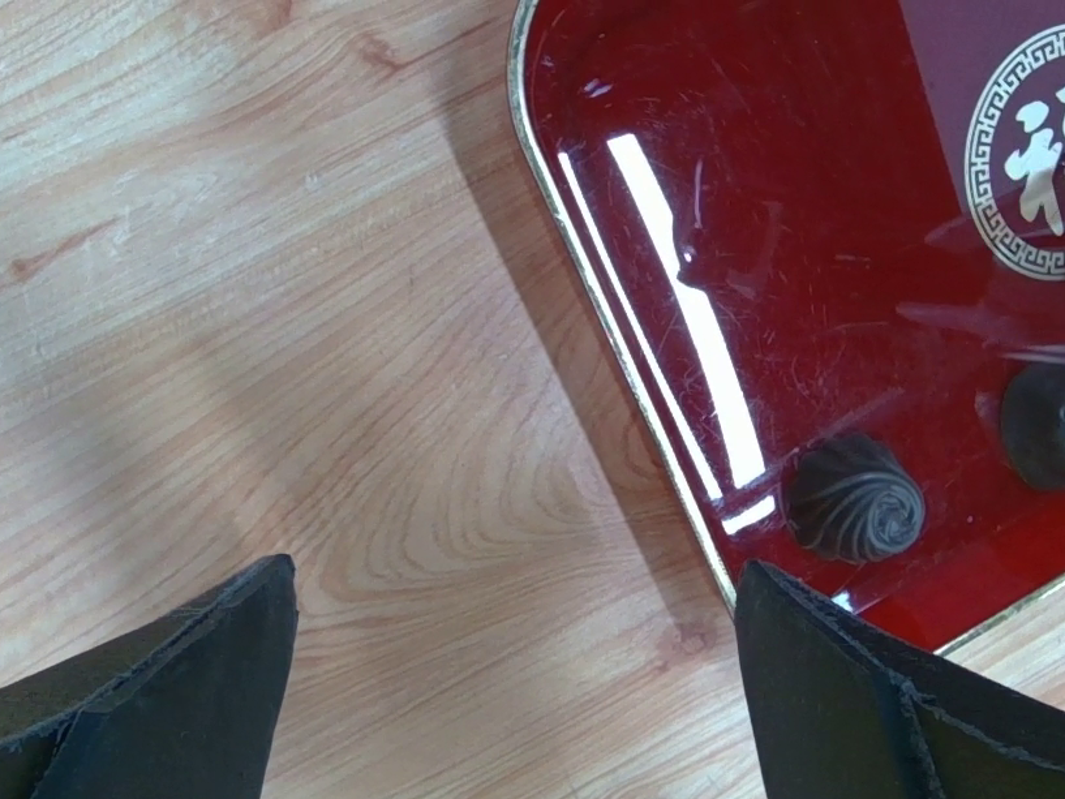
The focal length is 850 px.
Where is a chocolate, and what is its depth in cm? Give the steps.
Location: (857, 499)
Edge pixels: (789, 501), (922, 495)
Size in pixels = √((922 − 789)² + (501 − 495)²) = 133 px
Physical size ≈ 2.8 cm
Distance = focal length × physical size / size in pixels = 850 × 2.8 / 133 = 17.9 cm
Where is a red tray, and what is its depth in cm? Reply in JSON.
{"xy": [776, 145], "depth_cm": 17.6}
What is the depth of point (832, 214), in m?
0.182
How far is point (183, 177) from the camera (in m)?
0.155
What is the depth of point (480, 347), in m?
0.174
